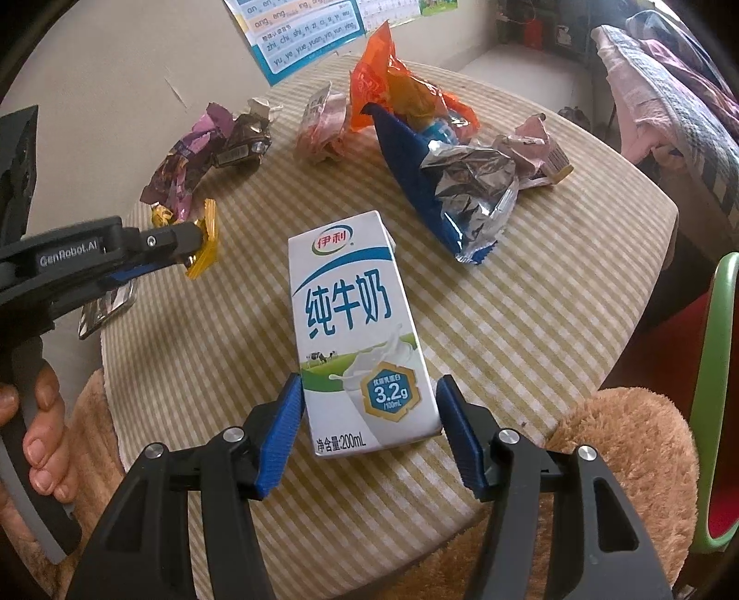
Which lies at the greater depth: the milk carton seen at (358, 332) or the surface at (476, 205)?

surface at (476, 205)

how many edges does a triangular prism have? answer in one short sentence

a triangular prism has nine edges.

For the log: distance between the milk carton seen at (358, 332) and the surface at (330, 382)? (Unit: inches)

0.9

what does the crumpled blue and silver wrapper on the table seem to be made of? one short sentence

it looks like thin foil-lined plastic.

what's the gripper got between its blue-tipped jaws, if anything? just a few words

a small milk carton

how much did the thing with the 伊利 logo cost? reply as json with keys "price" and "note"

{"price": null, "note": "can't tell the price from the photo"}

